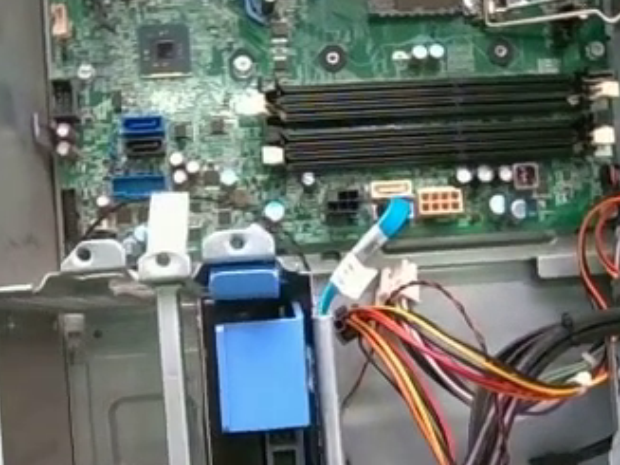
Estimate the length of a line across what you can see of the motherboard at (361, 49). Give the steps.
True size ≈ 24.3 cm
Edge pixels: (52, 49), (607, 49)
Apparent size = 607 - 52 = 555 px
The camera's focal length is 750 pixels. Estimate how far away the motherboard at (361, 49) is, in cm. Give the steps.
Distance from the camera = focal length * true size / apparent size = 750 * 24.3 / 555 = 32.8 cm
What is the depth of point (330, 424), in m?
0.190
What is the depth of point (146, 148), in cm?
31.4
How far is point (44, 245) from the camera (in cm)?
29.2
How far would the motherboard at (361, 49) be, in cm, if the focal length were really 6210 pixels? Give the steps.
Distance from the camera = focal length * true size / apparent size = 6210 * 24.3 / 555 = 271.9 cm
